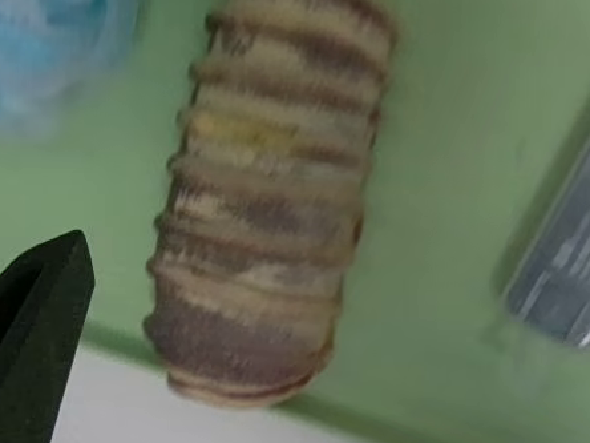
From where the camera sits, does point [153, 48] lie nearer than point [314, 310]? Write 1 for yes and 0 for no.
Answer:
0
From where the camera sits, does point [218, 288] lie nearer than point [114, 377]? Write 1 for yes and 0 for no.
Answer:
1
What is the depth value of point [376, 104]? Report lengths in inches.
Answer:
11.3
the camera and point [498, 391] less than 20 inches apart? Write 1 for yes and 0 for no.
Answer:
1
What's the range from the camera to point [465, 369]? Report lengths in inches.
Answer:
12.0
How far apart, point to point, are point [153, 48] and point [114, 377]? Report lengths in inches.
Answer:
5.0
